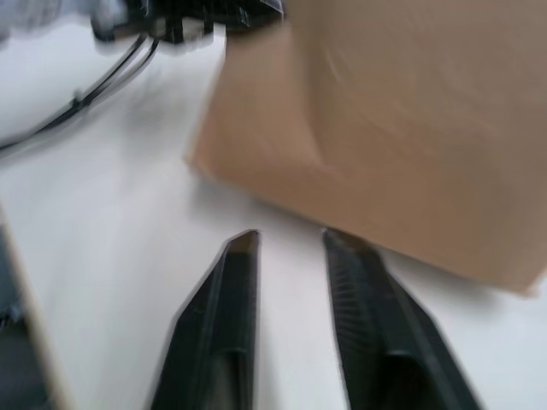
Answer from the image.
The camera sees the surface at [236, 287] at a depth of 68 millimetres.
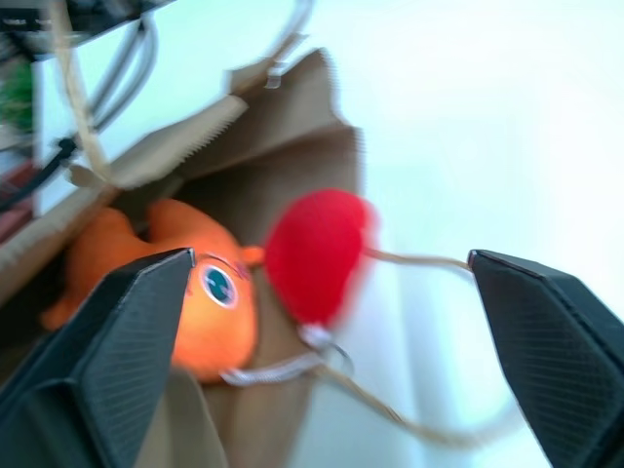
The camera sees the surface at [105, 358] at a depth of 59 millimetres.
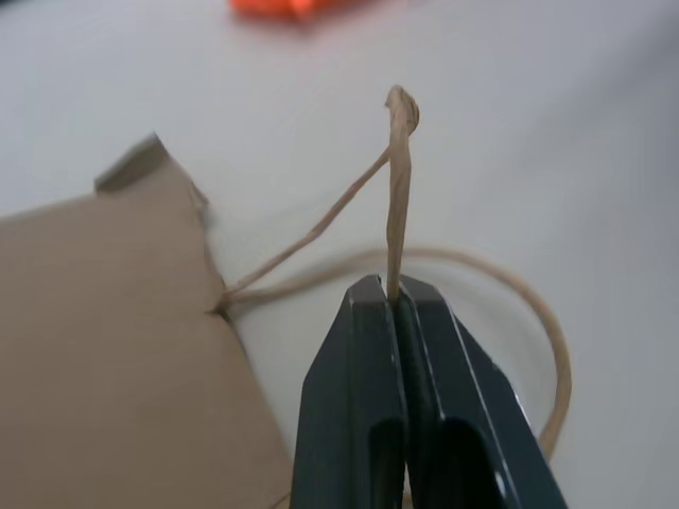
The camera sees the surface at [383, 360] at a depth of 63 millimetres.
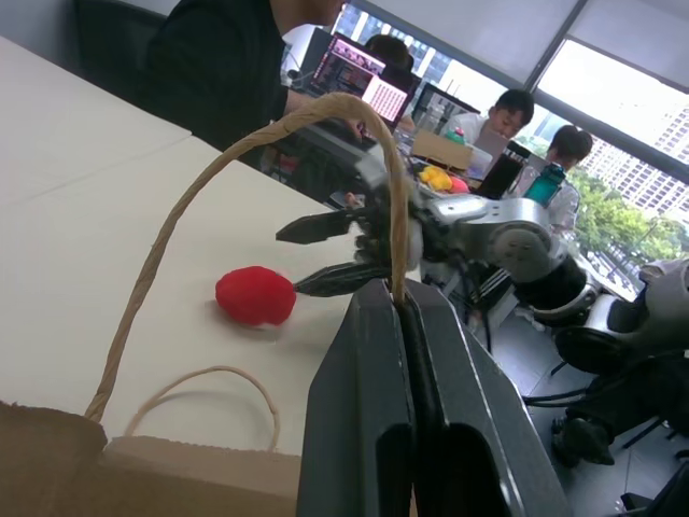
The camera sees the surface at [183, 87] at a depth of 866 millimetres.
